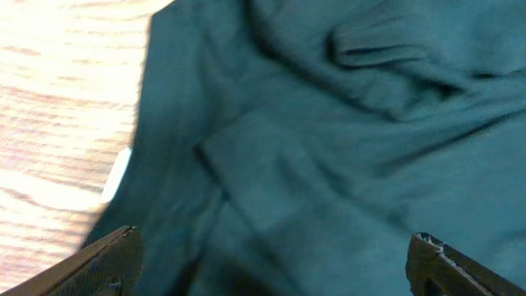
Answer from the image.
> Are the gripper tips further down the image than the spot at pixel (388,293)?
no
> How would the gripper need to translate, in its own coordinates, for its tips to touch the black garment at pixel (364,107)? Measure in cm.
5.3 to the right; 0.2 up; 10.8 forward
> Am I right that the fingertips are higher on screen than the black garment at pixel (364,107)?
no
